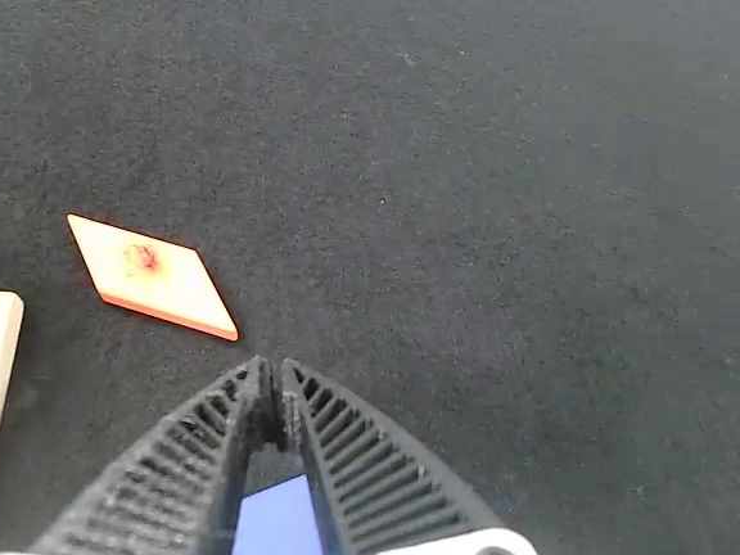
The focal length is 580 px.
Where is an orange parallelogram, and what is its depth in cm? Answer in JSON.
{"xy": [153, 276], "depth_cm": 19.8}
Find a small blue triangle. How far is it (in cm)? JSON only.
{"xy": [275, 551], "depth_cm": 16.2}
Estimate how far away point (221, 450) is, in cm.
10.4
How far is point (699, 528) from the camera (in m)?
0.179
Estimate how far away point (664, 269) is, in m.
0.225
